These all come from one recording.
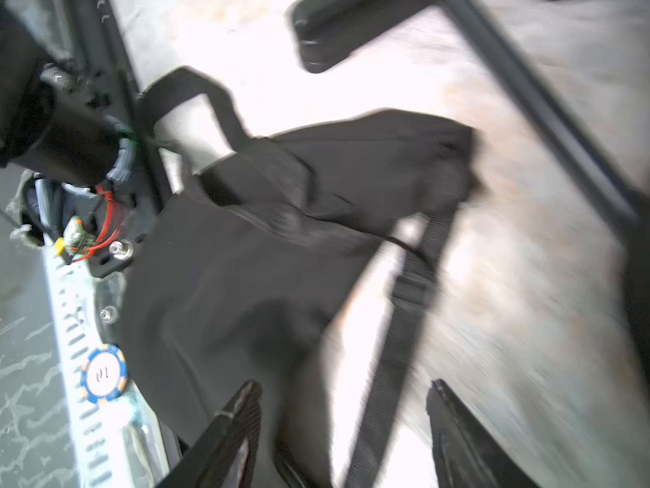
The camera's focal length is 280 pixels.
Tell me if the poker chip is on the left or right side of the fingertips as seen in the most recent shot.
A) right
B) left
B) left
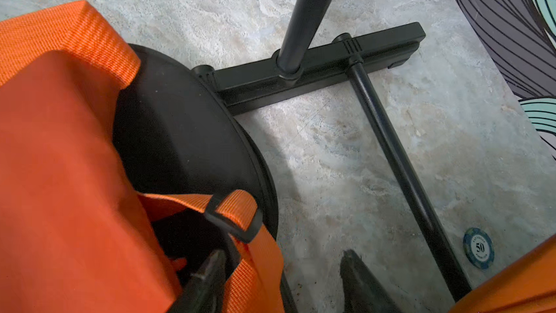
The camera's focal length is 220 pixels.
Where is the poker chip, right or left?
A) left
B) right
B) right
